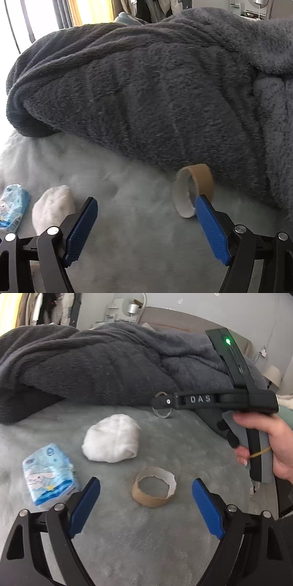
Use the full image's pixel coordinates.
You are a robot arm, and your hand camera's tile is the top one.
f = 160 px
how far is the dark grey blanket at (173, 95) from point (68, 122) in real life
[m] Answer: 0.141 metres
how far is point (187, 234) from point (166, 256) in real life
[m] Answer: 0.031 metres
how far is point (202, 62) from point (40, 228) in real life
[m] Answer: 0.276 metres
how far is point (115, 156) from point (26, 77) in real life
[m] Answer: 0.195 metres
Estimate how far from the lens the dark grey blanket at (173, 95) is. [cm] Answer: 16.5 centimetres
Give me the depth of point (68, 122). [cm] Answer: 20.2 centimetres
